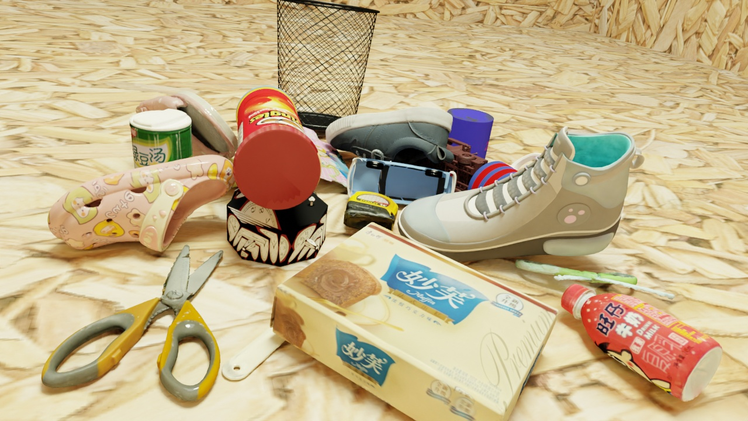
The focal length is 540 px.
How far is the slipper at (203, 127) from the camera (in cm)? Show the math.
Opposite edges: (157, 97), (233, 155)
Real size parallel to the image plane ≈ 13.5 cm
Apparent size = sqrt((233 - 157)^2 + (155 - 97)^2) = 96 px
Distance = focal length * real size / apparent size = 540 * 13.5 / 96 = 75.9 cm
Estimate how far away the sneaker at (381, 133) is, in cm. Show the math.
Opposite edges: (325, 138), (453, 154)
Real size parallel to the image plane ≈ 19.6 cm
Apparent size = sqrt((453 - 325)^2 + (154 - 138)^2) = 129 px
Distance = focal length * real size / apparent size = 540 * 19.6 / 129 = 82.0 cm
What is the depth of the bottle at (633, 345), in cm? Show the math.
Opposite edges: (562, 294), (711, 377)
Real size parallel to the image plane ≈ 15.9 cm
Apparent size = sqrt((711 - 562)^2 + (377 - 294)^2) = 171 px
Distance = focal length * real size / apparent size = 540 * 15.9 / 171 = 50.2 cm
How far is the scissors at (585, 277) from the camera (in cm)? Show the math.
Opposite edges: (516, 267), (673, 294)
Real size parallel to the image plane ≈ 17.3 cm
Apparent size = sqrt((673 - 516)^2 + (294 - 267)^2) = 159 px
Distance = focal length * real size / apparent size = 540 * 17.3 / 159 = 58.8 cm
